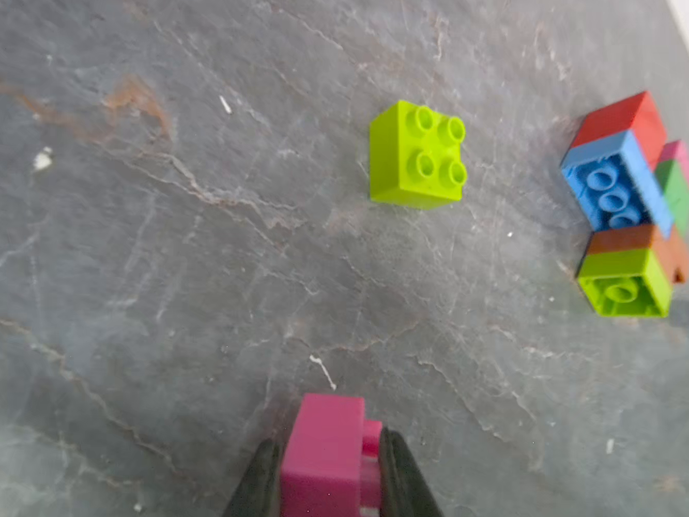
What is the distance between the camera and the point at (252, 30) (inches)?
4.7 in
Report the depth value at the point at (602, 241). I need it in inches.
8.7 in
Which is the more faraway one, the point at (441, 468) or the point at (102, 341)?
The point at (441, 468)
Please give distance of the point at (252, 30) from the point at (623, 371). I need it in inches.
11.2 in
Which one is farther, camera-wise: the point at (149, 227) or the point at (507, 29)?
The point at (507, 29)
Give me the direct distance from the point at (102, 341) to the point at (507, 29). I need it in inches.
9.5 in
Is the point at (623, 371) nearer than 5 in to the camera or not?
No
